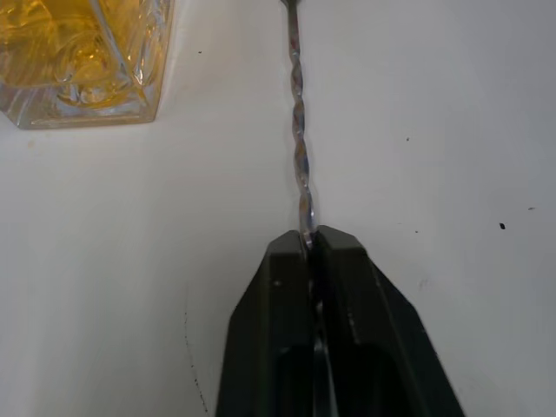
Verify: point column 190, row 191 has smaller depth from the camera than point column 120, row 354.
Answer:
no
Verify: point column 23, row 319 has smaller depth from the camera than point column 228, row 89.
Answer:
yes
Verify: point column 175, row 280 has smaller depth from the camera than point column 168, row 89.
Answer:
yes
